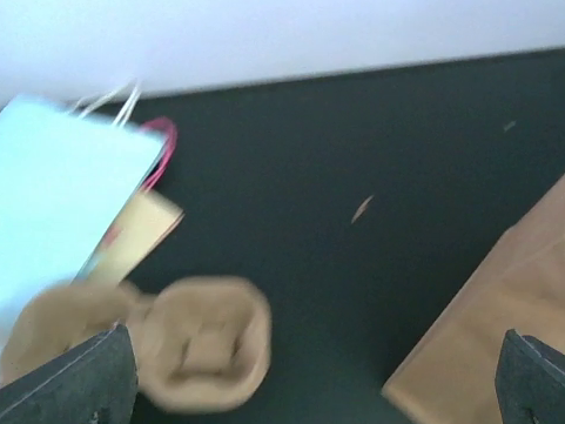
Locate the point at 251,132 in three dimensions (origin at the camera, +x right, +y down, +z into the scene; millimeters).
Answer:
(-41, -110, 633)

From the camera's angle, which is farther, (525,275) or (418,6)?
(418,6)

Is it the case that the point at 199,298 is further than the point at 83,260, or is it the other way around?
the point at 83,260

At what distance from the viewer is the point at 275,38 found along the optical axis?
0.651 meters

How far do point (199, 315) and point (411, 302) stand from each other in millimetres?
224

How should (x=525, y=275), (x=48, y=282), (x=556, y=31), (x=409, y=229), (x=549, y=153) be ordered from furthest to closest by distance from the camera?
(x=556, y=31) > (x=549, y=153) > (x=409, y=229) > (x=48, y=282) > (x=525, y=275)

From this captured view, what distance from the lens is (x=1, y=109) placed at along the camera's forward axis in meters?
0.652

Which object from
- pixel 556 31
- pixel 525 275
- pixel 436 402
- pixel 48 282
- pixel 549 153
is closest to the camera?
pixel 525 275

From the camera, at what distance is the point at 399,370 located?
1.329 feet

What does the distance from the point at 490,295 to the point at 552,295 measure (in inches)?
1.55

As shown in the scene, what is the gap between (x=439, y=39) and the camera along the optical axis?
2.354ft

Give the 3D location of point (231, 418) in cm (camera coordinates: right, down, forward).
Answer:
(-4.5, 18.8, 42.7)

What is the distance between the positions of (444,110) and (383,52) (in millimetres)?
139

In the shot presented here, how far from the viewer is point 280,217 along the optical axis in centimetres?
55.3

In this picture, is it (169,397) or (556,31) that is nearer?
(169,397)

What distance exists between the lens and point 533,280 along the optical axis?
211mm

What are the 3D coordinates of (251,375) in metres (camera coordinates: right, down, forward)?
(-0.025, 0.135, 0.387)

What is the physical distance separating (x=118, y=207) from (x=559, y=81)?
27.53 inches

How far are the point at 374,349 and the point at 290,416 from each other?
0.343ft

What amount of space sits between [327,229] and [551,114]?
1.365 feet

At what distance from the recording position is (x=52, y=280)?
1.543 ft

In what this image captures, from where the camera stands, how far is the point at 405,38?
0.702m

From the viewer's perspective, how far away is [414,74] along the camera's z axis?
2.344 feet
